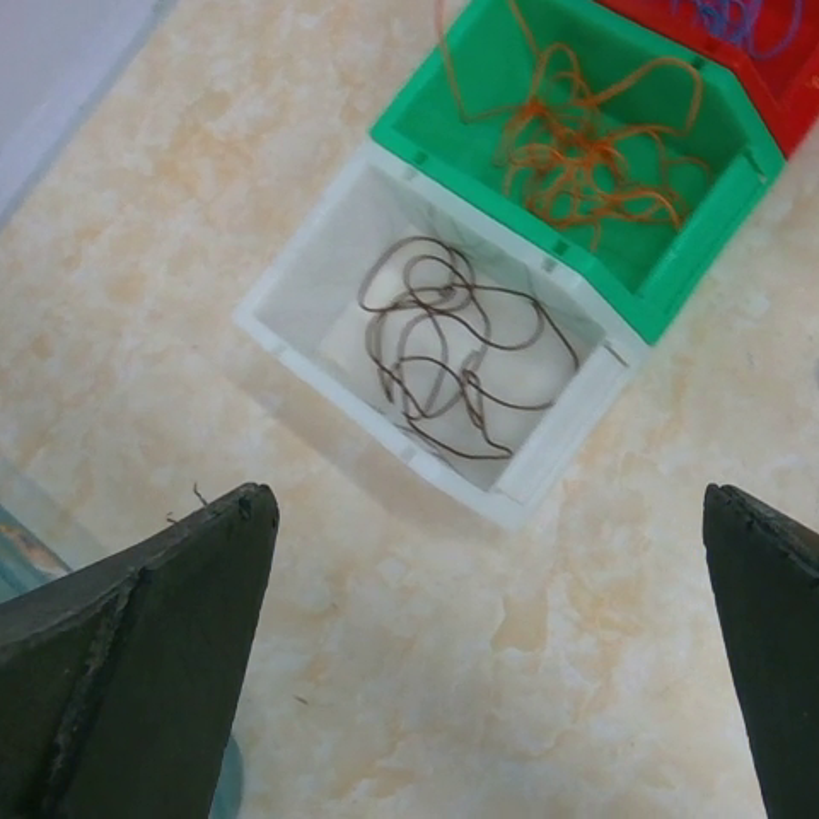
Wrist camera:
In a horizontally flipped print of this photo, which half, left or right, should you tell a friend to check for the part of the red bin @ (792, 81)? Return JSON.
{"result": "left"}

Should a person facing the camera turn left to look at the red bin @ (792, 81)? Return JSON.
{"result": "yes"}

